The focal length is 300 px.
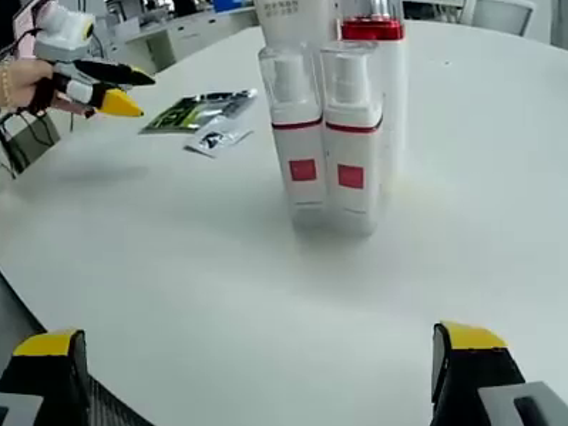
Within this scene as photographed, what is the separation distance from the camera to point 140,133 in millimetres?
409

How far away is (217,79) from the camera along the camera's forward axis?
1.761ft

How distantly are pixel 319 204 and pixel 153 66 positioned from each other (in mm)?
3978

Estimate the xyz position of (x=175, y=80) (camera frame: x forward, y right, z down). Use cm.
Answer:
(60.3, -24.1, -30.0)

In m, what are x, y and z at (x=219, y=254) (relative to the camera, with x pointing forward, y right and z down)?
(0.210, -0.045, 0.030)

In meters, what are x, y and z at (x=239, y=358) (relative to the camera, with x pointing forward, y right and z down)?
(0.151, -0.023, 0.080)

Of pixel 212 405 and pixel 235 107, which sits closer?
pixel 212 405

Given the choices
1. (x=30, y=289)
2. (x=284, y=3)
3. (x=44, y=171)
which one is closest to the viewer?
(x=284, y=3)

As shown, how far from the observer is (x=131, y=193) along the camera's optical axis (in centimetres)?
28.9

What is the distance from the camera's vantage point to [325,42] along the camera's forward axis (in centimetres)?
16.5

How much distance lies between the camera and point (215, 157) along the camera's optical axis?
1.020 feet

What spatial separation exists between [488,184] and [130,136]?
18.31 inches

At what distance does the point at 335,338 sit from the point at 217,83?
49.9 cm

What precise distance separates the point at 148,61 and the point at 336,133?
3971mm

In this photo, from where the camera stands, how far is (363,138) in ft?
0.48

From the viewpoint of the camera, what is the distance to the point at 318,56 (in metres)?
0.14

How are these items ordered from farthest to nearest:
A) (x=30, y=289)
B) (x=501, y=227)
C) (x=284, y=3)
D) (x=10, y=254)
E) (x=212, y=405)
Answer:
(x=10, y=254) > (x=30, y=289) > (x=501, y=227) > (x=284, y=3) > (x=212, y=405)

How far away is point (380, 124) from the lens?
0.482ft

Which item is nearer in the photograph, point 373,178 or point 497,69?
point 373,178

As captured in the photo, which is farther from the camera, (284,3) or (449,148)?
(449,148)

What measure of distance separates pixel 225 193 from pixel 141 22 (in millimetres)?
4482

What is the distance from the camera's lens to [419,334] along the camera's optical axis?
0.14 metres
